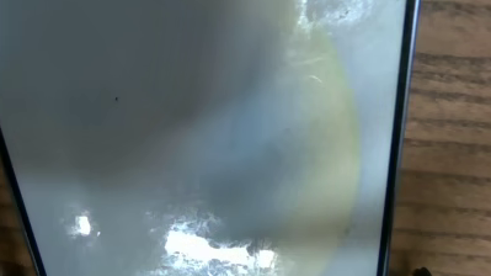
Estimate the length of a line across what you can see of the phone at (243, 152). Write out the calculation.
Physical span ≈ 8.4 cm
Endpoints: (0, 152), (399, 152)
Span in pixels = 399 - 0 = 399 px
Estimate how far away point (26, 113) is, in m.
0.08
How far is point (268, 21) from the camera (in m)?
0.07
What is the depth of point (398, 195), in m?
0.09
